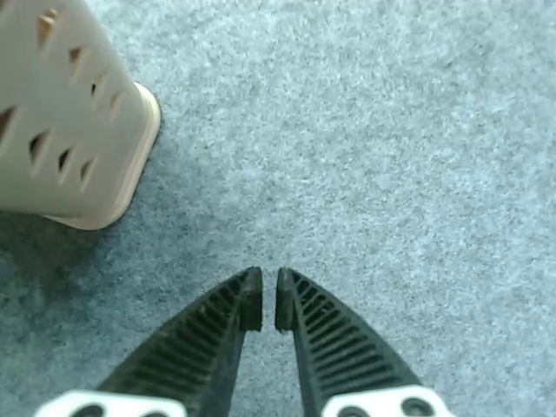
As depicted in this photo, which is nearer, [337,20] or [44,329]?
[44,329]

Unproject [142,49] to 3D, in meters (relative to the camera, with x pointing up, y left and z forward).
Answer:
(0.078, 0.071, 0.192)

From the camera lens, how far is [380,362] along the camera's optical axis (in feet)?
0.293

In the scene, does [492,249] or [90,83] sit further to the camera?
[492,249]

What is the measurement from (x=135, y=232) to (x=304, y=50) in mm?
122

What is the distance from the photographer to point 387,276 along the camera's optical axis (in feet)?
0.627

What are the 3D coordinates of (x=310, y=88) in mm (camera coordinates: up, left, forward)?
(61, -12, 197)

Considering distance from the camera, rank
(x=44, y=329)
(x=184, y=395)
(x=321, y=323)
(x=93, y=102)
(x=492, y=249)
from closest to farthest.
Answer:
1. (x=184, y=395)
2. (x=321, y=323)
3. (x=93, y=102)
4. (x=44, y=329)
5. (x=492, y=249)

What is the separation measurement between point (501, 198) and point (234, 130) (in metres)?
0.140

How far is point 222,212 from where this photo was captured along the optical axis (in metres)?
0.187

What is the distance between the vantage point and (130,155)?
0.174 metres

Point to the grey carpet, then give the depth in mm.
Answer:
(390, 130), 199 mm

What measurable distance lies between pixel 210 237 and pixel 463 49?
0.163m

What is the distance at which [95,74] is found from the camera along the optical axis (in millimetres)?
123

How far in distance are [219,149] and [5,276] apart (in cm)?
11.1

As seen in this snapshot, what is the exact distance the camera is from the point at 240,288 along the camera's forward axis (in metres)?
0.121

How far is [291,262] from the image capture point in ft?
0.614

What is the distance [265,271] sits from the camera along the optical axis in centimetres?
18.5
